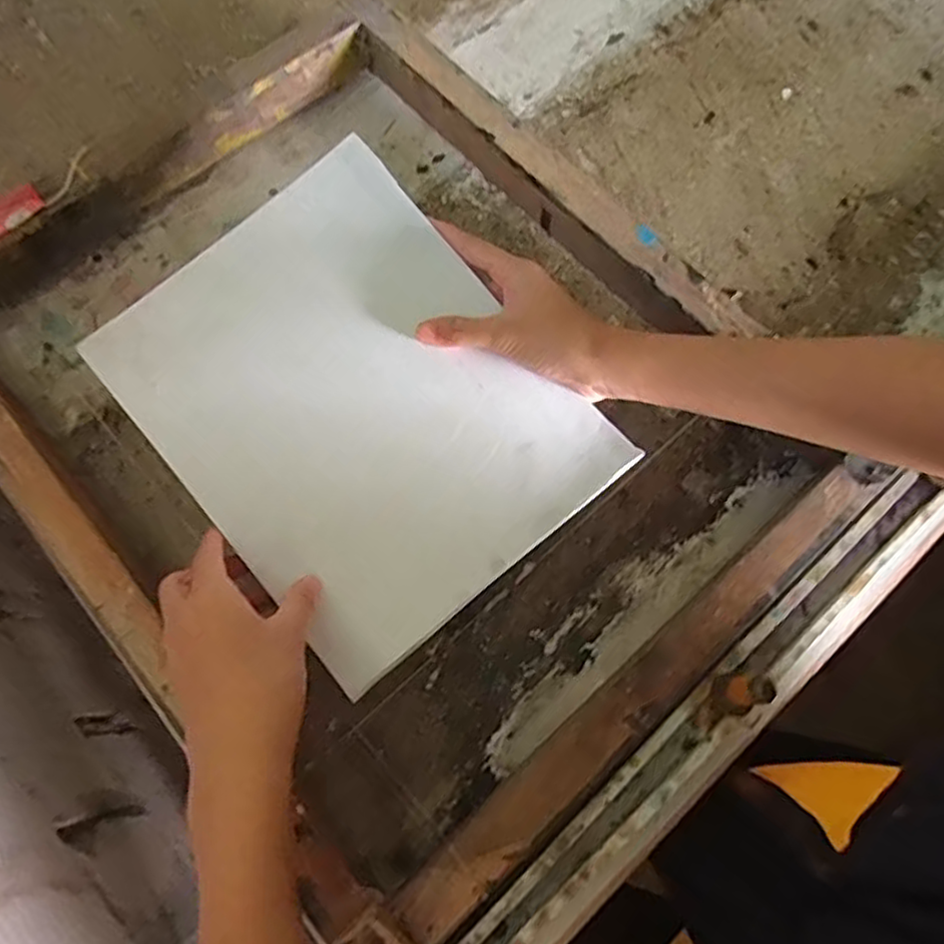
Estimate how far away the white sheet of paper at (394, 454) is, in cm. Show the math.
Opposite edges: (218, 238), (491, 584)
True span ≈ 25.4 cm
Apparent span = √((491 - 218)² + (584 - 238)²) = 441 px
Focal length ≈ 700 px
Depth = focal length × true span / apparent span = 700 × 25.4 / 441 = 40.3 cm
